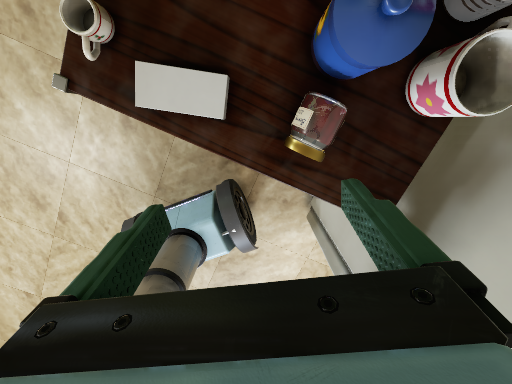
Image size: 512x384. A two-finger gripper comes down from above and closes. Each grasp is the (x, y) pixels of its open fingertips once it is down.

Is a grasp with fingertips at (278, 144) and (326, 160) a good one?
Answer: Yes

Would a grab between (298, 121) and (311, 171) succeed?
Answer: No

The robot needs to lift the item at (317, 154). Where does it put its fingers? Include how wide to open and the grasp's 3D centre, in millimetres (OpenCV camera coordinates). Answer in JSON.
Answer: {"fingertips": [[281, 138], [326, 159]], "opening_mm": 86, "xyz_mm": [82, -73, 408]}

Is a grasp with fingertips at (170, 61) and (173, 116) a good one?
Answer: Yes

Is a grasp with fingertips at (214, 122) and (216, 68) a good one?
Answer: No

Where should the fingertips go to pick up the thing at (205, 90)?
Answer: [[183, 118], [186, 63]]

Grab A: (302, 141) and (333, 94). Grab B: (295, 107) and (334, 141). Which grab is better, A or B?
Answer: B

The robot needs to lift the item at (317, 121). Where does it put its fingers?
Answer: [[294, 106], [342, 131]]

